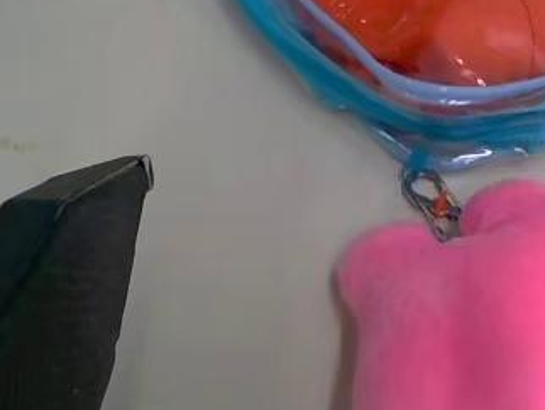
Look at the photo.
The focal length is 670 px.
What's the distance between the spot at pixel 193,27 and the spot at pixel 434,222?
A. 139 mm B. 281 mm
=> A.
What's the distance between the spot at pixel 471,393 and the spot at pixel 344,271?
A. 36 mm B. 62 mm
=> B.
What's the distance between the spot at pixel 351,77 and the spot at pixel 320,46, in millimetres?
=> 20 mm
Tell me which of the spot at pixel 258,339 and the spot at pixel 471,393 sits nearer to the lens.
A. the spot at pixel 471,393 B. the spot at pixel 258,339
=> A.
camera distance: the spot at pixel 320,46 less than the spot at pixel 434,222?
A. Yes B. No
=> B.
Where along the depth axis is the spot at pixel 344,271, counting from the camera?
A. 198 mm B. 104 mm
=> A.
Farther one, the spot at pixel 193,27 or the spot at pixel 351,77?
A. the spot at pixel 351,77 B. the spot at pixel 193,27
=> B.
